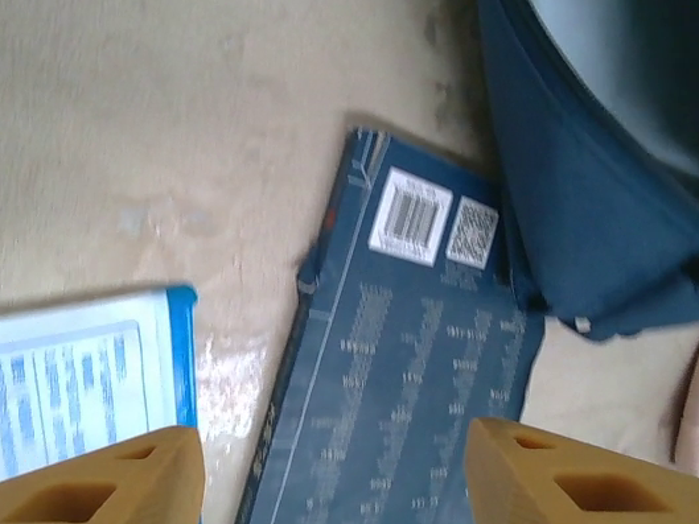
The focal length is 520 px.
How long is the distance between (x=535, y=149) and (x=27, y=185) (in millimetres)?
151

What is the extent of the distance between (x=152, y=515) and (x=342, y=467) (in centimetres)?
14.4

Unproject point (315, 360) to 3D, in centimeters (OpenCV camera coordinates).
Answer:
(-1.3, 3.6, 18.8)

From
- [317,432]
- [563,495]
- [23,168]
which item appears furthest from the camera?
[317,432]

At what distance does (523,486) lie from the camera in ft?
0.222

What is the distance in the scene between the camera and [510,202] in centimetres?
21.1

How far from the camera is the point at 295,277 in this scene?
0.608 feet

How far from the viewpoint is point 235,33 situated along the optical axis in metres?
0.155

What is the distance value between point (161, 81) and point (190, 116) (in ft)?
0.042

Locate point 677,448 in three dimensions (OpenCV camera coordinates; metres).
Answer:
(0.254, 0.144, 0.409)

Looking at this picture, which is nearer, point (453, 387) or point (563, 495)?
point (563, 495)

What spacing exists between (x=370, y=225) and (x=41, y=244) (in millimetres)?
106

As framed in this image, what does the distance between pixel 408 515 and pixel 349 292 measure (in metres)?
0.112

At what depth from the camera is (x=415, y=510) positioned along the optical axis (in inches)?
9.11

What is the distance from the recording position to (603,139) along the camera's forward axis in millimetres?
151

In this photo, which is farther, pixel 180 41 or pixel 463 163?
pixel 463 163

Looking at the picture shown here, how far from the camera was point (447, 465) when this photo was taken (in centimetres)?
23.7

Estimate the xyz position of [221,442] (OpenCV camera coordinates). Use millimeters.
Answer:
(-46, 64, 181)

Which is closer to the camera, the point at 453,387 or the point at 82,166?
the point at 82,166

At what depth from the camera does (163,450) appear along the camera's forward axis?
0.256 ft

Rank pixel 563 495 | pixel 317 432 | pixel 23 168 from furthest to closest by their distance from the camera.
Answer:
pixel 317 432 → pixel 23 168 → pixel 563 495

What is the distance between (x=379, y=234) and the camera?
0.628 ft

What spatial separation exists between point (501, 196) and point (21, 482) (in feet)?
0.645
